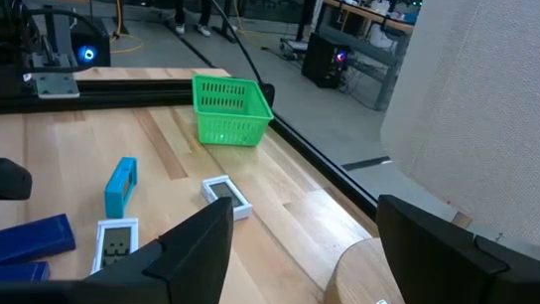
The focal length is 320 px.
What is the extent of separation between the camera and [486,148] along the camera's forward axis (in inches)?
5.46

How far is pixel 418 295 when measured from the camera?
79mm

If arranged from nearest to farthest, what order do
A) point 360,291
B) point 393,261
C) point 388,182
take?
point 393,261 → point 360,291 → point 388,182

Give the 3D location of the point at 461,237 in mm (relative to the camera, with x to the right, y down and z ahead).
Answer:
(43, 19, 70)

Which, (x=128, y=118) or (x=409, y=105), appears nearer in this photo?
(x=409, y=105)

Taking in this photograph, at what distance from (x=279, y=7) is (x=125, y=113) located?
471.2 cm

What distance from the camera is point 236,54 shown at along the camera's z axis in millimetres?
3737

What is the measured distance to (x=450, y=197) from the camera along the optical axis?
0.155 m

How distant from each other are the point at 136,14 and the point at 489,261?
4.503 meters

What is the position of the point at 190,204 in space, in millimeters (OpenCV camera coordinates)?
(-90, 59, 366)

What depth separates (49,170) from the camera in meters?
0.370

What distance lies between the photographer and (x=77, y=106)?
48.8cm

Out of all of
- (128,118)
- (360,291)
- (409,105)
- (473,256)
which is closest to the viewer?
(473,256)

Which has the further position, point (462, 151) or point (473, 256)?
point (462, 151)

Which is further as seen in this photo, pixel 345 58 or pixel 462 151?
pixel 345 58

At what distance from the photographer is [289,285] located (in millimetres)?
297

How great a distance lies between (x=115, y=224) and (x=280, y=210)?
17.8 cm

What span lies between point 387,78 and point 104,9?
3164mm

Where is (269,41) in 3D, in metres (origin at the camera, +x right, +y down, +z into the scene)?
(-0.003, -1.588, 4.682)

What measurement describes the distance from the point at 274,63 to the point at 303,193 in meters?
3.654

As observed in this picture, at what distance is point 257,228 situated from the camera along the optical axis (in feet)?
1.164

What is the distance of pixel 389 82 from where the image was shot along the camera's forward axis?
3191 millimetres

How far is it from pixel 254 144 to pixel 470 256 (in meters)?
0.441
